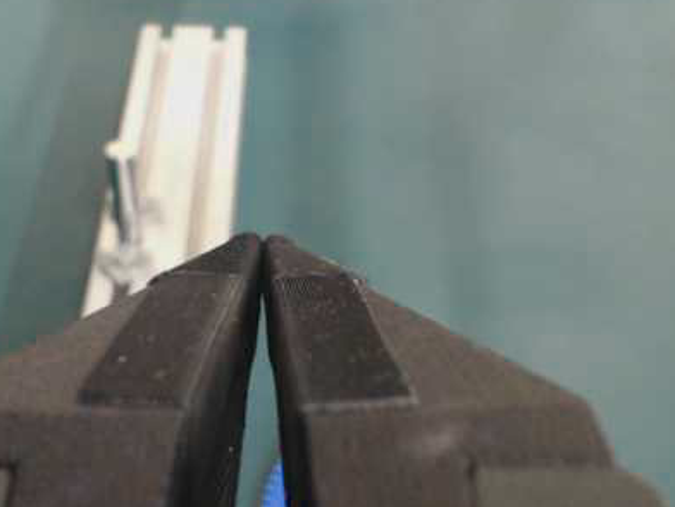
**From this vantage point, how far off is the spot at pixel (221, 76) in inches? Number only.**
23.2

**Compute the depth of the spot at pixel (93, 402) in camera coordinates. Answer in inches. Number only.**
3.8

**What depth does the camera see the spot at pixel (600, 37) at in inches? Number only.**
27.3

